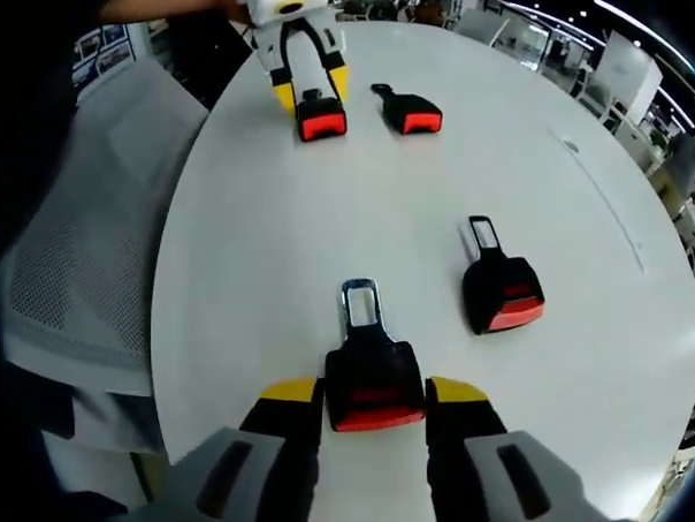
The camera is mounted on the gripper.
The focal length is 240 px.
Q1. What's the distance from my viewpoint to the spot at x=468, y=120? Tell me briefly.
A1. The spot at x=468, y=120 sits about 10.2 in away.

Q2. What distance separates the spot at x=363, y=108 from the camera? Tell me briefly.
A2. About 10.6 in from the camera.

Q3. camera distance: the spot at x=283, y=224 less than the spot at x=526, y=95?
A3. yep

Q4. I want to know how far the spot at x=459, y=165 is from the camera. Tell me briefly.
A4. It's roughly 8.3 in from the lens.

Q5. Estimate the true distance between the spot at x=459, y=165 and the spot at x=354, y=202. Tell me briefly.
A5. I'd say 4.6 in.

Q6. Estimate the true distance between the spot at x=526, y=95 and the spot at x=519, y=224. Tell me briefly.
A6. Roughly 19.1 in.

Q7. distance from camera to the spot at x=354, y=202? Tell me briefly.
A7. The camera is 7.6 in from the spot at x=354, y=202.

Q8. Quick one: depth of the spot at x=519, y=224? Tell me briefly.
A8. About 7.0 in from the camera.

